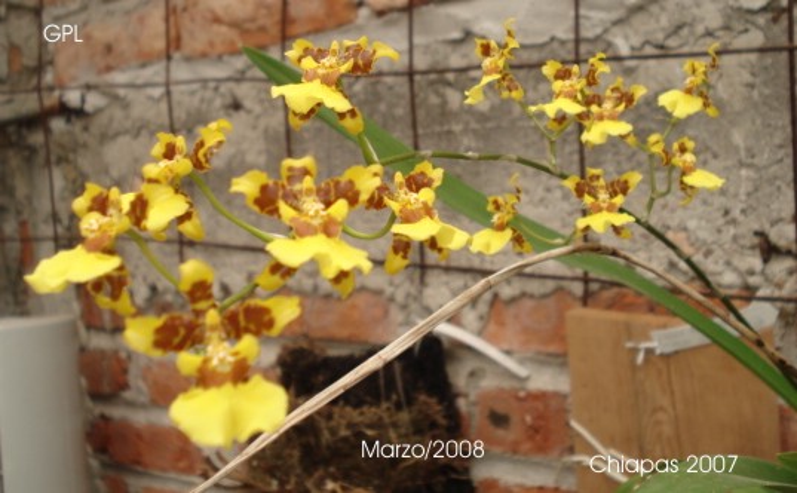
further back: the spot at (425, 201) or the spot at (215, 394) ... spot at (425, 201)
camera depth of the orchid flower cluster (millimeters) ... 299
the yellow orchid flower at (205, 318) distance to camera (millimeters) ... 289
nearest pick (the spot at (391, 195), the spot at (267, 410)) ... spot at (267, 410)
